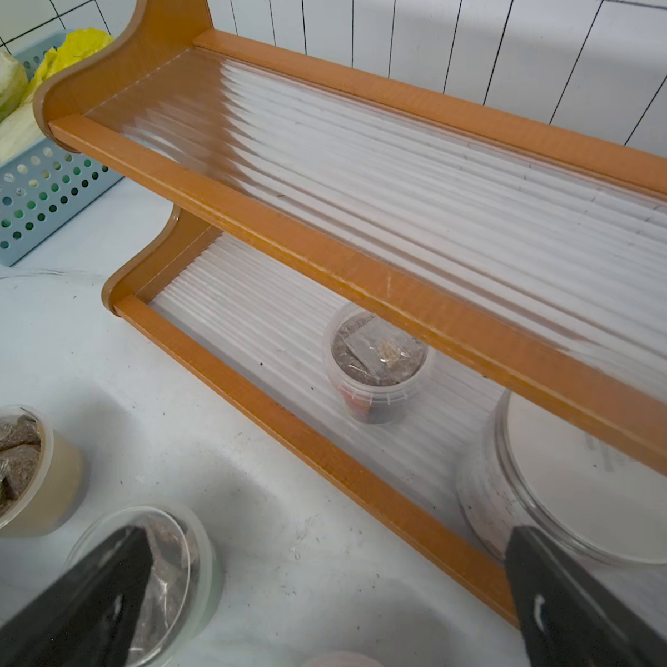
how much to nudge the hand left or right for the white-lidded jar at x=373, y=404 -> Approximately 2.6 cm to the right.
How far is the white-lidded jar at x=373, y=404 from me, looking through this camera? -> 23.5 cm, roughly.
